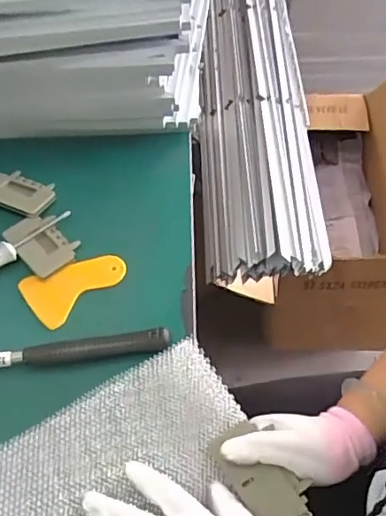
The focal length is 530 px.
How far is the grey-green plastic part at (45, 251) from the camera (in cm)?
57.0
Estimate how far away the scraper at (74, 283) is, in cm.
54.7
